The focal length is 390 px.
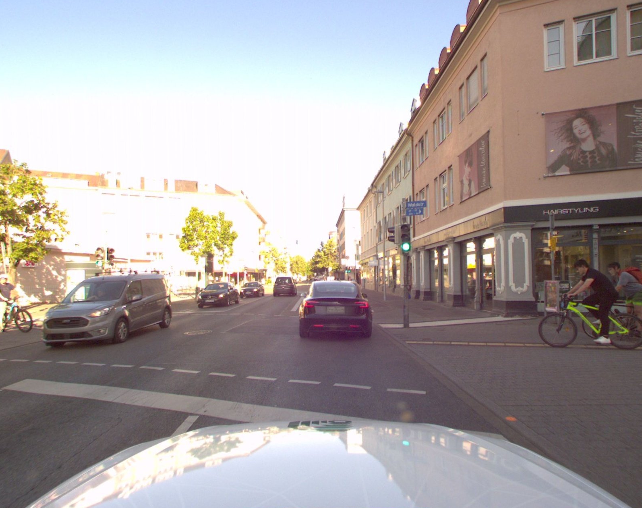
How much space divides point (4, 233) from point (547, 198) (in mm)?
24973

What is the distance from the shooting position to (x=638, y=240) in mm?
12591

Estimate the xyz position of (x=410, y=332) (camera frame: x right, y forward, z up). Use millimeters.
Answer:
(2395, 10553, -2129)

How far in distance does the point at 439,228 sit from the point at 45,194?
21.1m

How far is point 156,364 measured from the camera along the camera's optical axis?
7103 mm

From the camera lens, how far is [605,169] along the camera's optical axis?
1278 cm

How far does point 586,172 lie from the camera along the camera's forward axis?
511 inches

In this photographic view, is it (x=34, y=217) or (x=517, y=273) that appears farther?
(x=34, y=217)

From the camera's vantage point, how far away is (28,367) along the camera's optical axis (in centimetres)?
750

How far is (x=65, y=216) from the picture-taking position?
74.8 ft

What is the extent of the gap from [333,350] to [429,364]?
7.15ft

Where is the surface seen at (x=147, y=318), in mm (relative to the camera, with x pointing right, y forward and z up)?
(-5021, 11077, -1838)

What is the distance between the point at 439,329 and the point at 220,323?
7.37 m

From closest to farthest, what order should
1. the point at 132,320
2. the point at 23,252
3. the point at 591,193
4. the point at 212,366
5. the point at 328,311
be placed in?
1. the point at 212,366
2. the point at 328,311
3. the point at 132,320
4. the point at 591,193
5. the point at 23,252

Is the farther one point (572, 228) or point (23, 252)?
point (23, 252)

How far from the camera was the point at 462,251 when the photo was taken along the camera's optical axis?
18543 millimetres

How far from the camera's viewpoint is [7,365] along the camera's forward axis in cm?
770

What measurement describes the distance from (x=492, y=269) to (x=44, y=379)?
14489mm

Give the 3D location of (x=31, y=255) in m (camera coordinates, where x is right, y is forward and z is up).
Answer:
(-15.44, 20.48, -0.12)

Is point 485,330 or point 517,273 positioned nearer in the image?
point 485,330

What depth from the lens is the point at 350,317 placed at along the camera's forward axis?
8952mm

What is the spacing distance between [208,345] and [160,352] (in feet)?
3.46

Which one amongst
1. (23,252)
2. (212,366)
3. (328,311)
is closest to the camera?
(212,366)
